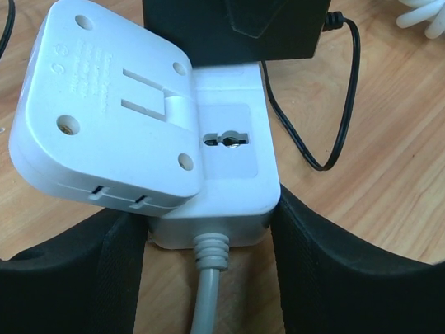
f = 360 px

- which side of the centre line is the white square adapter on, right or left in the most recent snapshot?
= left
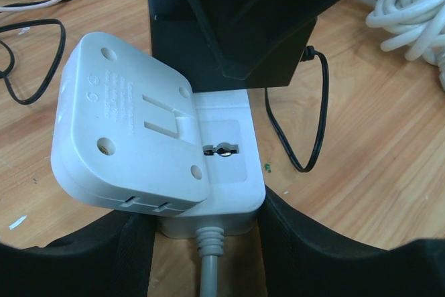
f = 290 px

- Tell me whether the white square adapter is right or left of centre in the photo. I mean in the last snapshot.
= left
